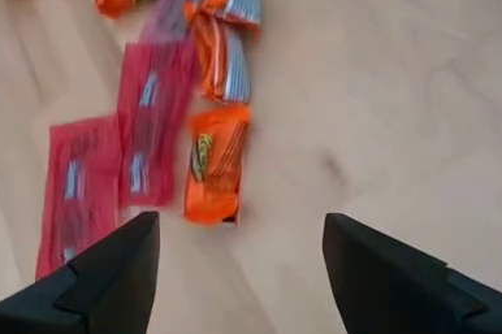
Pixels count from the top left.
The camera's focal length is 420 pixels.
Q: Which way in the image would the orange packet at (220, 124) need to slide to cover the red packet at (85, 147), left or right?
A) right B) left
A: B
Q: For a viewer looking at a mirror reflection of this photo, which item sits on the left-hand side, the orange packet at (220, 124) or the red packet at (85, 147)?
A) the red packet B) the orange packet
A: B
